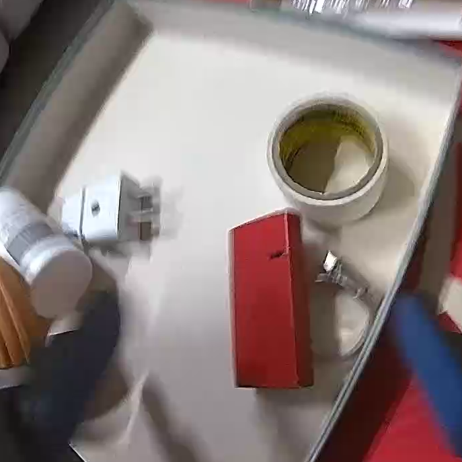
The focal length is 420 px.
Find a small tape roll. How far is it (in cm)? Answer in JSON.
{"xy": [329, 152], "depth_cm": 18.9}
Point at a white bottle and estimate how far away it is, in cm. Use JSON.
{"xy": [11, 228], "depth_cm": 17.4}
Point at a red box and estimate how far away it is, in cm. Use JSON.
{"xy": [269, 280], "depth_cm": 15.5}
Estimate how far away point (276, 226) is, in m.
0.160
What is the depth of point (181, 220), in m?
0.196
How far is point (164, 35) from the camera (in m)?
0.246
